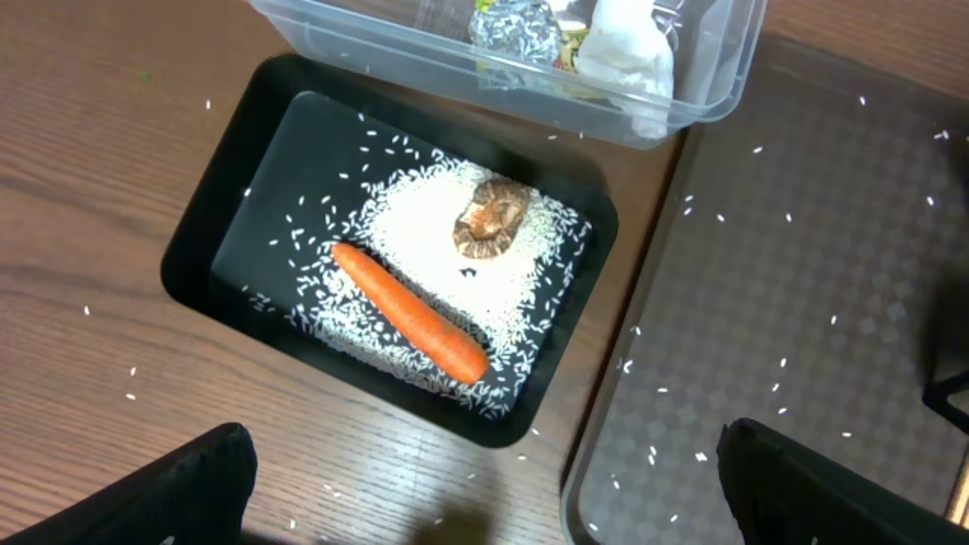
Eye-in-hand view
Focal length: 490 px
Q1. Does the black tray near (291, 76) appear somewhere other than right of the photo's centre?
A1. Yes.

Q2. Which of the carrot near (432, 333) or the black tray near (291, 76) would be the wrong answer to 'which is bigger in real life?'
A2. The carrot.

